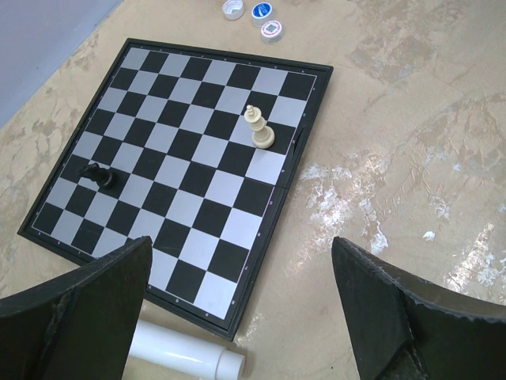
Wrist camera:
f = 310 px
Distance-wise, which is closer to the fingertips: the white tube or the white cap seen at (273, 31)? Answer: the white tube
